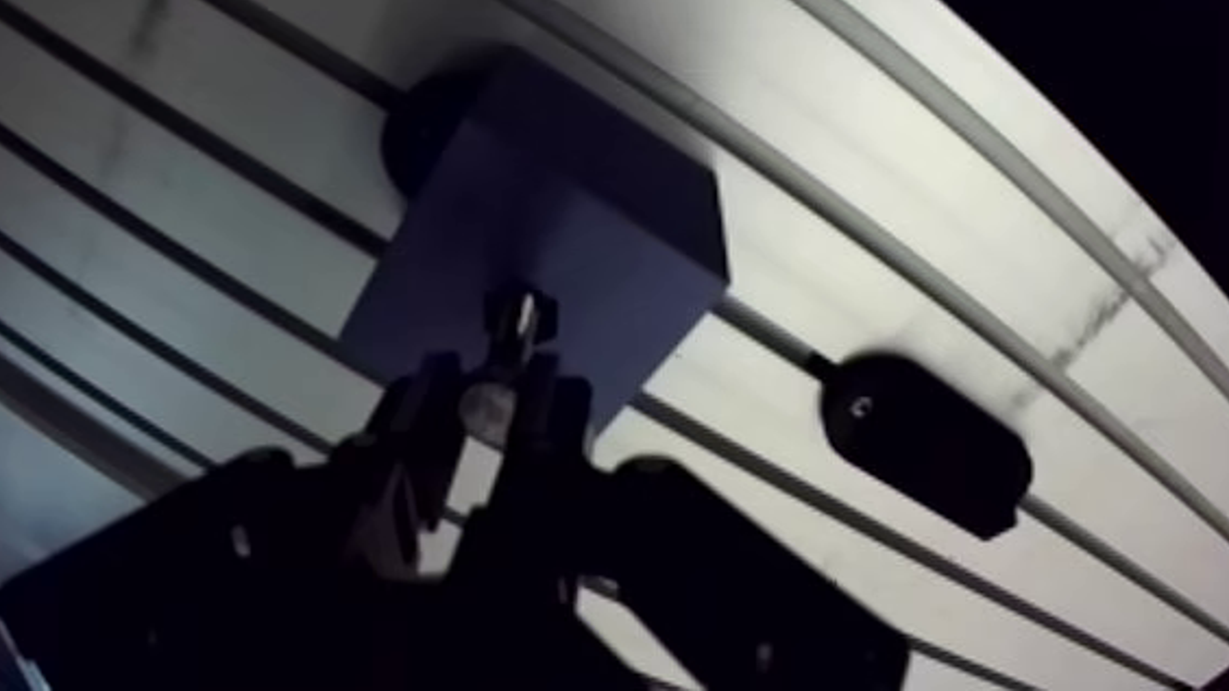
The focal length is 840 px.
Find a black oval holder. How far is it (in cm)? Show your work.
Pixel: (927, 441)
Edges: (887, 483), (947, 381)
Apparent size = √((947 − 887)² + (483 − 381)²) = 118 px
Actual size ≈ 4.4 cm
Distance = focal length × actual size / apparent size = 840 × 4.4 / 118 = 31.3 cm
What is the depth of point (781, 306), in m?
0.28
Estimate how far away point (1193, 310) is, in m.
0.28
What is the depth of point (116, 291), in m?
0.29
